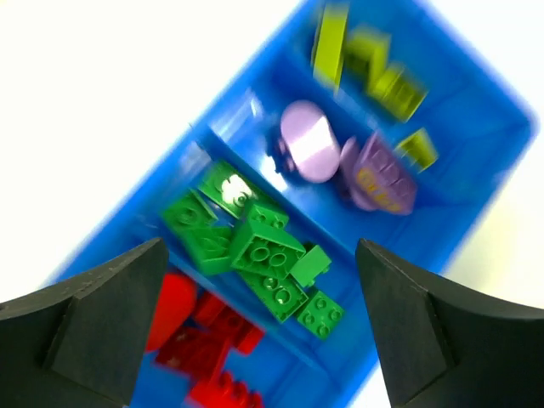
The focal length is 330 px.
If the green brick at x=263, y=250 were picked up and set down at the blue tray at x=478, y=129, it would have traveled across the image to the right.
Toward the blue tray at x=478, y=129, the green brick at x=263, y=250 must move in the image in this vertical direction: up.
